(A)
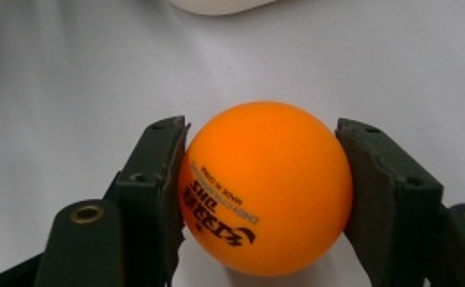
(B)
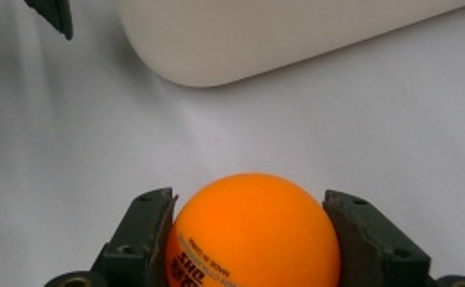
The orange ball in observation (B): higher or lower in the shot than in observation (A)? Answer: lower
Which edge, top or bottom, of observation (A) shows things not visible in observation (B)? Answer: bottom
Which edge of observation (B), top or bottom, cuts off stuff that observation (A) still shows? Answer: bottom
